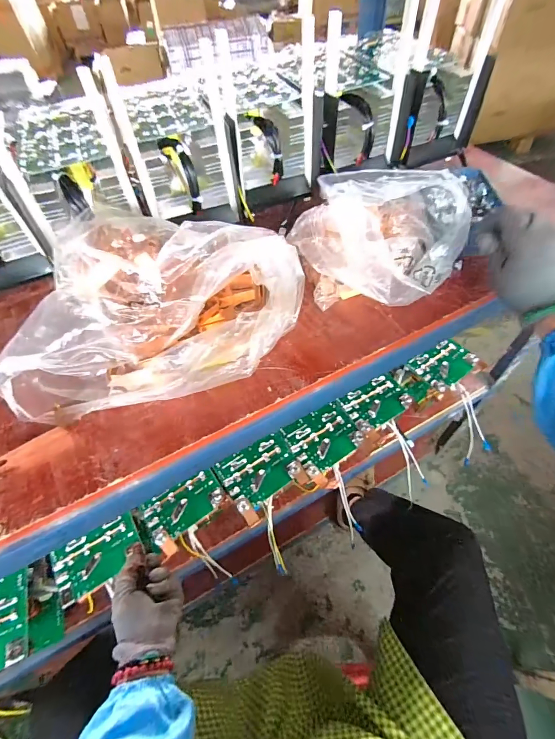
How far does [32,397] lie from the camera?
374 mm

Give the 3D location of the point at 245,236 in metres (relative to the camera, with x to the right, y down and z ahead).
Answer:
(-0.036, -0.149, 0.391)

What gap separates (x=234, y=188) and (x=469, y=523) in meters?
1.209

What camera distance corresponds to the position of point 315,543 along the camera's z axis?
113.0cm

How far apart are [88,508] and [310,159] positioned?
542mm

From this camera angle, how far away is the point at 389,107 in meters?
0.513

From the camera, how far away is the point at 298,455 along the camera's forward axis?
60.3 centimetres

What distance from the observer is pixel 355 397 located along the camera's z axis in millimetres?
663

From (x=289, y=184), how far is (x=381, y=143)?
0.156m

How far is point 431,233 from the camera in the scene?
0.430 m

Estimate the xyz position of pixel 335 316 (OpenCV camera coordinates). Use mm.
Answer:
(71, -65, 427)

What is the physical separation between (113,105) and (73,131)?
0.425 ft

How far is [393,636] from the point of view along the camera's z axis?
20.46 inches

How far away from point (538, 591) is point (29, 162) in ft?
5.238

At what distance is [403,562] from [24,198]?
776mm

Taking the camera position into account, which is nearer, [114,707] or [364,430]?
[114,707]

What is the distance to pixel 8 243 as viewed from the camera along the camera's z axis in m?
0.445

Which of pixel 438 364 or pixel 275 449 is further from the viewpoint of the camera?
pixel 438 364

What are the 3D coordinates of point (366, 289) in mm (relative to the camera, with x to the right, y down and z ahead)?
(102, -92, 399)

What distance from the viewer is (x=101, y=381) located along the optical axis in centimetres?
38.9

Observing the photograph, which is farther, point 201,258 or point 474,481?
point 474,481

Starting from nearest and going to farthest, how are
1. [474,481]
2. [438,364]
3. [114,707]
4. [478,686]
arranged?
[114,707] < [478,686] < [438,364] < [474,481]

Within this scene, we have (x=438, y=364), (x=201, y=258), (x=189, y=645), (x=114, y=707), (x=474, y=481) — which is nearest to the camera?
(x=201, y=258)
